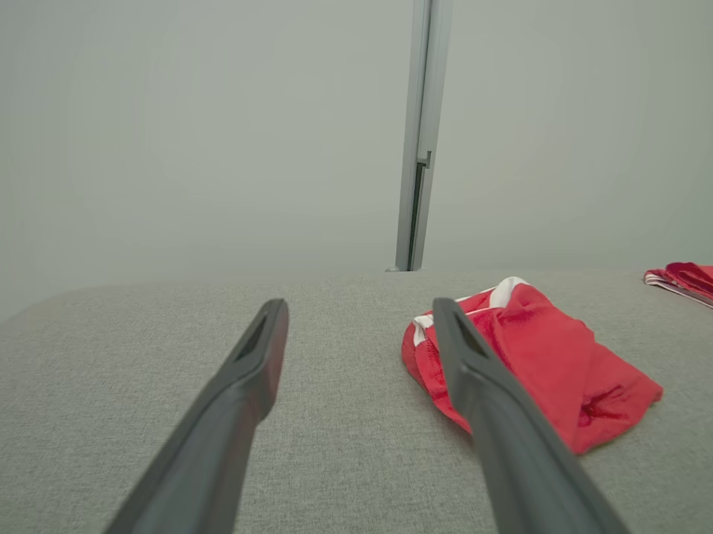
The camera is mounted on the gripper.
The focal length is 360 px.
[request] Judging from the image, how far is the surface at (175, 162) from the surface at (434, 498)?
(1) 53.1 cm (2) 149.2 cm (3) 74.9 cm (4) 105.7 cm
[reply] 3
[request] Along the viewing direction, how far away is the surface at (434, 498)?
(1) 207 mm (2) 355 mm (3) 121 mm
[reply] 1
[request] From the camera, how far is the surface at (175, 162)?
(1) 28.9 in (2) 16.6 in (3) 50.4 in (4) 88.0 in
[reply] 1
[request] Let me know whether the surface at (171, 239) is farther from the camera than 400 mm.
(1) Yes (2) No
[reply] 1
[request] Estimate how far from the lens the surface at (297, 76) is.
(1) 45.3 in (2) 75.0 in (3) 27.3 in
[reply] 3
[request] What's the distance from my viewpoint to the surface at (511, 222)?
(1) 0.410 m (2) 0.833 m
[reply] 2
